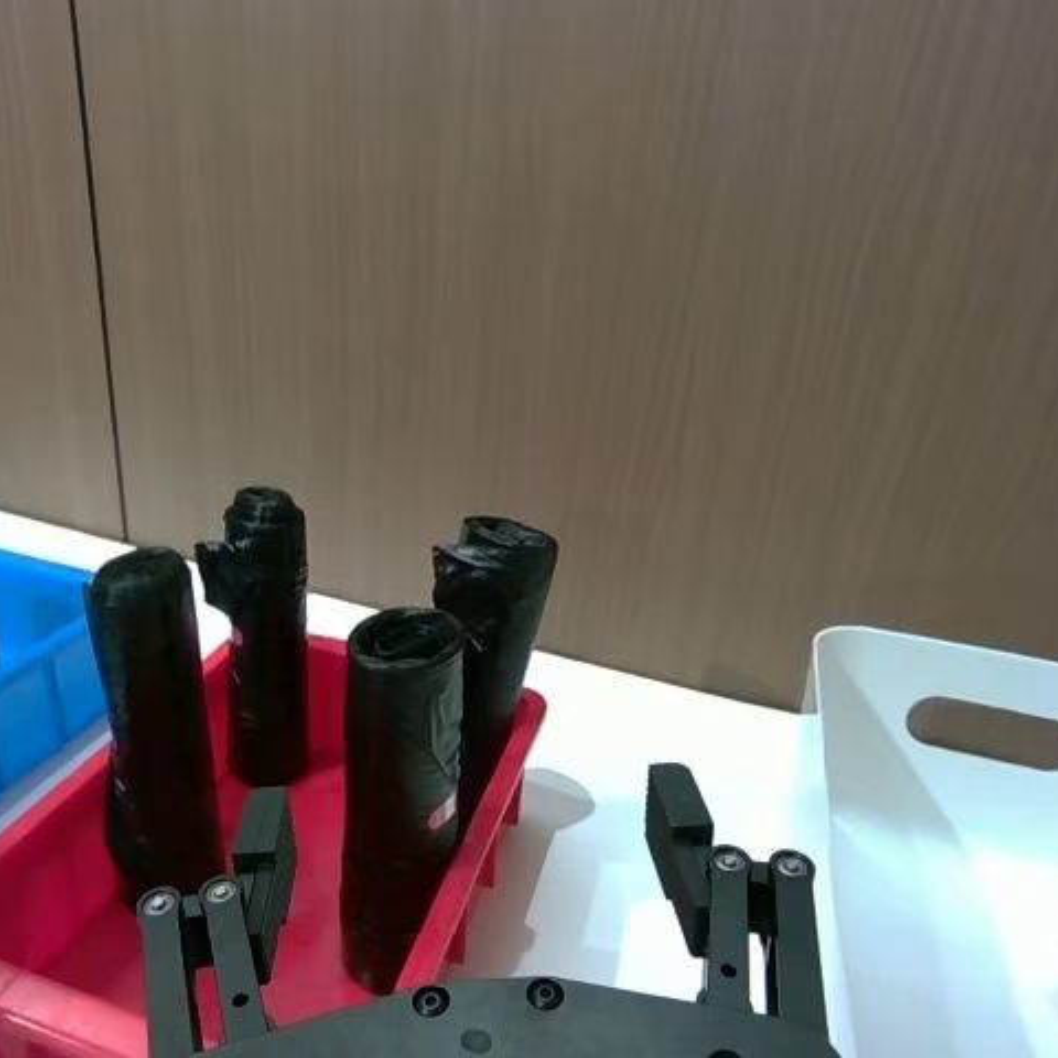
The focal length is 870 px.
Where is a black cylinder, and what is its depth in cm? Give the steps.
Position in the image: (402, 651)
Edges: (348, 798), (458, 801)
Apparent span = √((458 - 348)² + (801 - 798)²) = 110 px
Physical span ≈ 4.2 cm
Distance from the camera = focal length · physical span / apparent span = 870 · 4.2 / 110 = 33.2 cm
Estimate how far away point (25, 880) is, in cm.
33.9
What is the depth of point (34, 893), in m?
0.344
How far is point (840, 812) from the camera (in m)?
0.467
